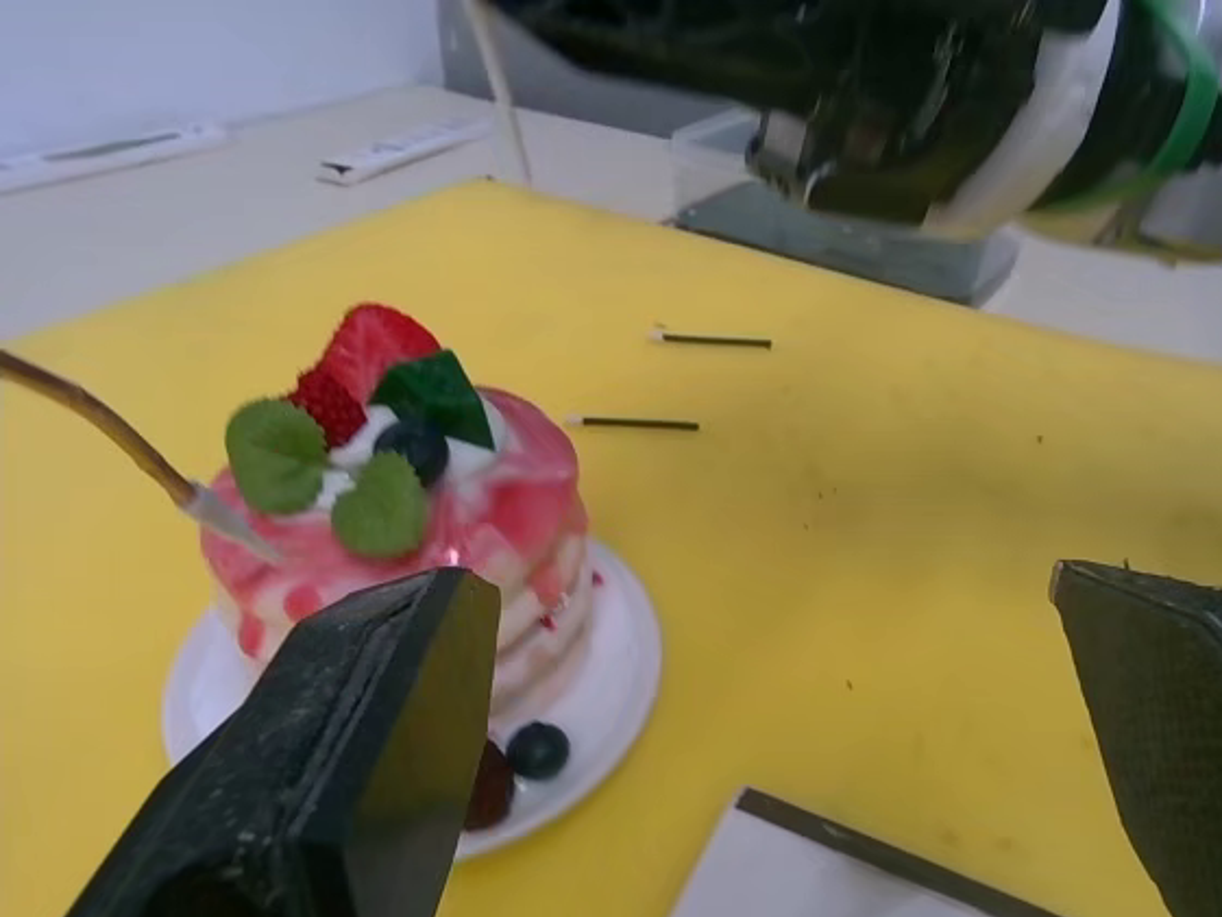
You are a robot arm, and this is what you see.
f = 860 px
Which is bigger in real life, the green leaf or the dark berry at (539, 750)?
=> the green leaf
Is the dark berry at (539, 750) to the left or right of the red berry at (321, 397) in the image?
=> right
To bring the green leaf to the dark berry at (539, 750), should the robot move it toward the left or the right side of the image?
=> right
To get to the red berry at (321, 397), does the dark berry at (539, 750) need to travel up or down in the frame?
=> up
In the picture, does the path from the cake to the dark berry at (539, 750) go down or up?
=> down
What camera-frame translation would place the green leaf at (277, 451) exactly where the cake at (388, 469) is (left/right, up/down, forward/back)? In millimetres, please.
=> right by 24 mm, down by 4 mm, back by 4 mm
